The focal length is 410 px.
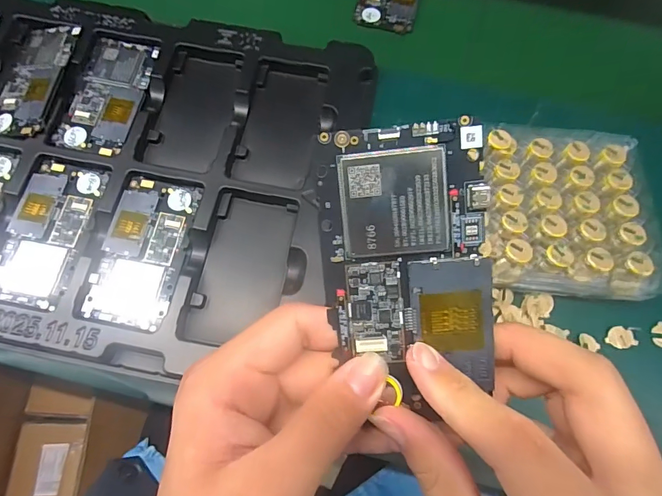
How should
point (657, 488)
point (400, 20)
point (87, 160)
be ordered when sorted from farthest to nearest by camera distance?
point (400, 20)
point (87, 160)
point (657, 488)

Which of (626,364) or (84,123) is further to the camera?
(84,123)

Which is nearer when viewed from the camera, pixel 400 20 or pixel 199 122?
pixel 199 122

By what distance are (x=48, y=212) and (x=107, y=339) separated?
0.427 feet

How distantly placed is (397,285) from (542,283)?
213 mm

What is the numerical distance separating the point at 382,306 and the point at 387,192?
1.92 inches

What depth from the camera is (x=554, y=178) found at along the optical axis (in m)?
0.355

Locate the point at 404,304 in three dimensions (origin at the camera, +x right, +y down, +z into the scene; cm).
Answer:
(3.1, 2.4, 17.4)

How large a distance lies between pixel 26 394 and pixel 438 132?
0.968 metres

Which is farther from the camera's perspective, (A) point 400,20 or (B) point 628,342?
(A) point 400,20

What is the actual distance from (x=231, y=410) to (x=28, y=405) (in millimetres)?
893

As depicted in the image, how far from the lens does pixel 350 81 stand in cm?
39.7

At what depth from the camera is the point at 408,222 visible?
0.544 feet

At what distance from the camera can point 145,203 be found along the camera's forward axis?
35.0 centimetres

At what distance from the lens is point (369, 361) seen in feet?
0.562

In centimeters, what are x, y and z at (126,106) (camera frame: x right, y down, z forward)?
(-19.5, -13.4, 38.2)

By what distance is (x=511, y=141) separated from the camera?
0.359m

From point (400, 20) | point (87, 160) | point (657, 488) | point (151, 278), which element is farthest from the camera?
point (400, 20)

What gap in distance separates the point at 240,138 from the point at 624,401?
337 millimetres

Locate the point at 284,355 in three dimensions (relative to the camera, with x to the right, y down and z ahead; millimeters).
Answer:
(-20, 46, 173)

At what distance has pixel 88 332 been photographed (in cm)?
30.7

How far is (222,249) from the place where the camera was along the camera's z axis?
0.349 meters

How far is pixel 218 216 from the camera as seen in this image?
0.351 metres
